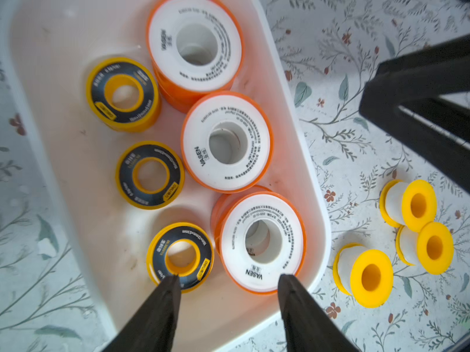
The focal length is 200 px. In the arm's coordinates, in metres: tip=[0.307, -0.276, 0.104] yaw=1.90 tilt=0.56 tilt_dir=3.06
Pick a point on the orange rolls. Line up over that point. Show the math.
Orange rolls: pixel (202, 158)
Spot straight below the gripper: (218, 251)
Gap right in the picture ≈ -0.013 m
Gap up in the picture ≈ 0.062 m
Picture right, in the arm's axes = (cos(yaw), sin(yaw)) = (cos(1.90), sin(1.90)) = (-0.323, 0.946)
Picture up, in the arm's axes = (-sin(yaw), cos(yaw)) = (-0.946, -0.323)
Move = gap right × picture right + gap up × picture up = -0.013 × (-0.323, 0.946) + 0.062 × (-0.946, -0.323) = (-0.054, -0.032) m
New position = tip + move = (0.307, -0.276) + (-0.054, -0.032) = (0.253, -0.308) m
Distance to move = √((-0.054)² + (-0.032)²) = 0.063 m
Lined up already (within 0.02 m)? 0.063 ≥ 0.02, so no
